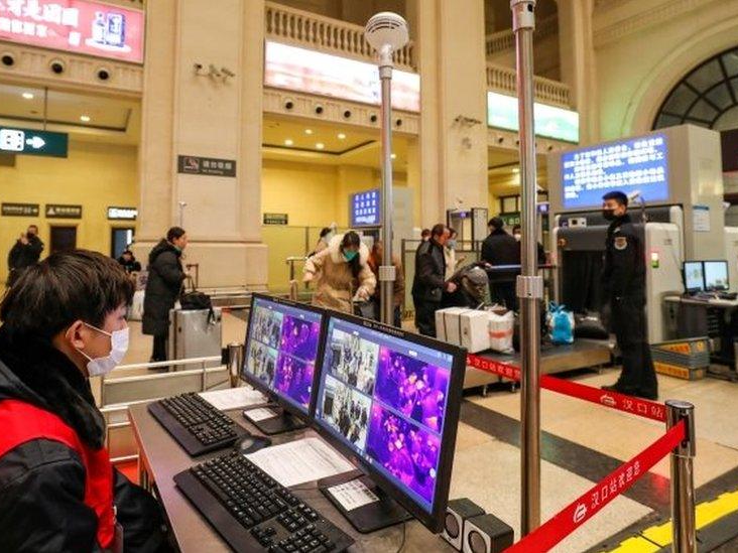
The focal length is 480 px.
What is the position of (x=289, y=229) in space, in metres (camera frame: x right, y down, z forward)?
(-1.78, -1.05, 10.48)

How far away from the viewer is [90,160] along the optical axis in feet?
45.5

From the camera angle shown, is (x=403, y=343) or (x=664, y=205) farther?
(x=664, y=205)

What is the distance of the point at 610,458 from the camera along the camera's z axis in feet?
9.95

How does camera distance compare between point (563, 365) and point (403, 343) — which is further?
point (563, 365)

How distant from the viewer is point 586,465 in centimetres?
294

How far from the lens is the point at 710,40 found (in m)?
11.8

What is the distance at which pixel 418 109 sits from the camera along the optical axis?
10905 millimetres

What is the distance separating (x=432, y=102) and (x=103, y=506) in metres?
11.2

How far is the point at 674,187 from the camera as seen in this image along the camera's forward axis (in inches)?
235

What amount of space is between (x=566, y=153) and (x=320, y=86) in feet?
16.3

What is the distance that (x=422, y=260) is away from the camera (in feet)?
17.9

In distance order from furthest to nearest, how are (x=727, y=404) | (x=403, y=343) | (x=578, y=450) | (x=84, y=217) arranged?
1. (x=84, y=217)
2. (x=727, y=404)
3. (x=578, y=450)
4. (x=403, y=343)

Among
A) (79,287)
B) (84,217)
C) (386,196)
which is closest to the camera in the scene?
(79,287)

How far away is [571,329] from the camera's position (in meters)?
5.25

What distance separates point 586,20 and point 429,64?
5747 millimetres

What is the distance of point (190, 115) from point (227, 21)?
6.25ft

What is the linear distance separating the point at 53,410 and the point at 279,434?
2.70 feet

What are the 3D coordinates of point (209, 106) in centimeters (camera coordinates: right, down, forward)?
(-282, -300, 815)

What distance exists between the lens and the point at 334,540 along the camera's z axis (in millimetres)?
966

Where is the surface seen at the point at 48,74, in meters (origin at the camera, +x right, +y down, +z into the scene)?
(-5.07, -3.21, 7.09)

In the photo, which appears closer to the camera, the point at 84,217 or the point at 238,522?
the point at 238,522

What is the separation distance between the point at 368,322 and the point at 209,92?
8147 mm
